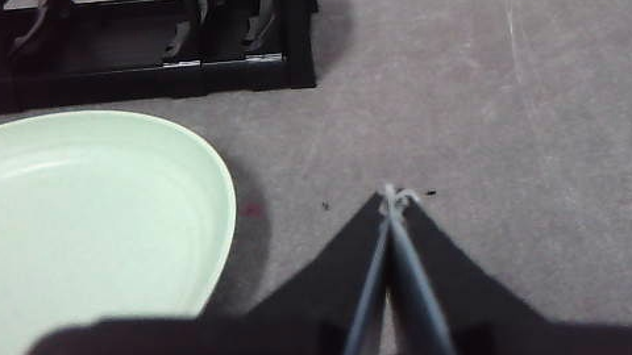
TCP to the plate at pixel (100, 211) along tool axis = 14.0 centimeters
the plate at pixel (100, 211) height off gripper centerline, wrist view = down: 9.1 centimeters
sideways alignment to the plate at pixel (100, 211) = left: 14.7 centimeters
